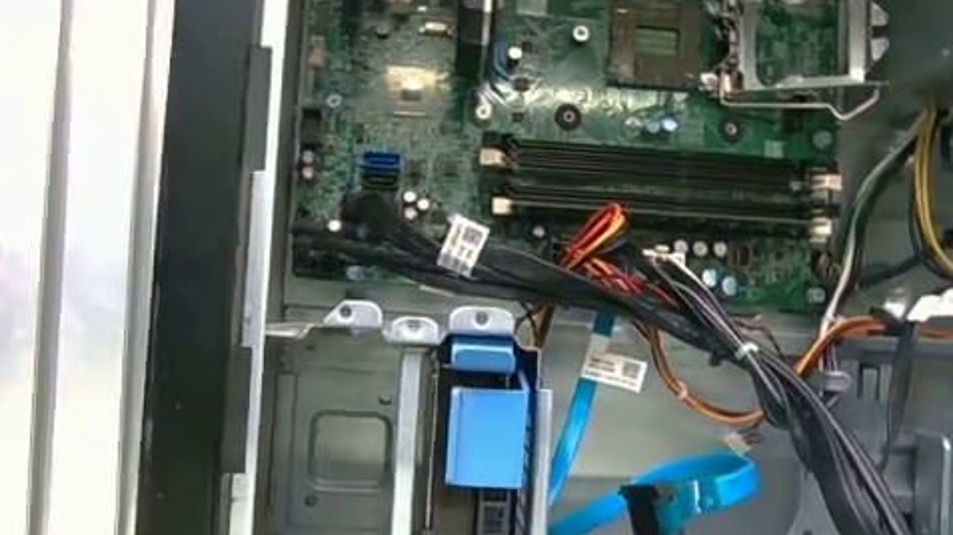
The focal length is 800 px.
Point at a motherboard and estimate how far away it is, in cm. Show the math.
Position in the image: (528, 46)
Opposite edges: (308, 34), (846, 59)
Size in the image = √((846 - 308)² + (59 - 34)²) = 539 px
Actual size ≈ 24.2 cm
Depth = focal length · actual size / size in the image = 800 · 24.2 / 539 = 35.9 cm
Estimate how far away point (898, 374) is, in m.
0.288
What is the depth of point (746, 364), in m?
0.292
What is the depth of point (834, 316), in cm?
34.8
